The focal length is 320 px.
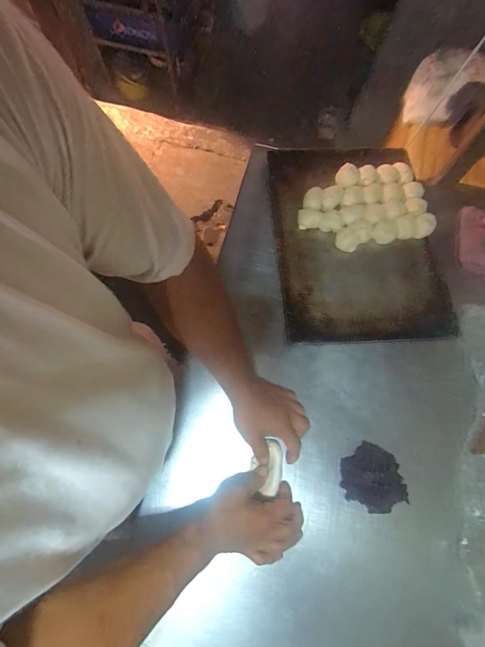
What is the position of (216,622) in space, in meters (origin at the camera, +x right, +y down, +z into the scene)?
(-0.038, 0.439, 0.467)

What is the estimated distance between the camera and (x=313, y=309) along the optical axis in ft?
2.001

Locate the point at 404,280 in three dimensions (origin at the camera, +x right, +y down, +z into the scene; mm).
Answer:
(326, -87, 638)

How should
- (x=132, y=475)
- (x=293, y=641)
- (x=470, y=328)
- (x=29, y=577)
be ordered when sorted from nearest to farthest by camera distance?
(x=29, y=577), (x=132, y=475), (x=293, y=641), (x=470, y=328)

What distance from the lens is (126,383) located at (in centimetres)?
28.7

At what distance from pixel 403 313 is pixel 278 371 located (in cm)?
27.4

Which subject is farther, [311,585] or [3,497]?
[311,585]

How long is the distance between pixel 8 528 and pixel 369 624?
53.4 cm

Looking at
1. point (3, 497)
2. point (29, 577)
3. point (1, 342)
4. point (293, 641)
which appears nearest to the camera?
point (1, 342)

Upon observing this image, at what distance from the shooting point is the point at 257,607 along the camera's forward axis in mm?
474

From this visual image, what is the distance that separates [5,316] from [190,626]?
1.791 feet

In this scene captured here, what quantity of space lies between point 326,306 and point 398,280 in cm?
16.1

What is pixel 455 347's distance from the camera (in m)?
0.579

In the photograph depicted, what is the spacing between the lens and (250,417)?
506 millimetres

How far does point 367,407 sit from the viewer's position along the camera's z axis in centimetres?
57.0

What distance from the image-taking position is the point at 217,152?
1.765 meters

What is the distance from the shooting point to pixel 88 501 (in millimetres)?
273

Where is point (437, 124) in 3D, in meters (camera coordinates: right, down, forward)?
(0.614, -0.628, 1.001)

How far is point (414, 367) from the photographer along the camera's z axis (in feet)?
1.916

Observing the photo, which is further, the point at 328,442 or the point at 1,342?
the point at 328,442

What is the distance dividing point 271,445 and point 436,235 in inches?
20.84

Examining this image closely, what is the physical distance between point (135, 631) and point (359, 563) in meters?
0.347

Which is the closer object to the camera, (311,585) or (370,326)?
(311,585)
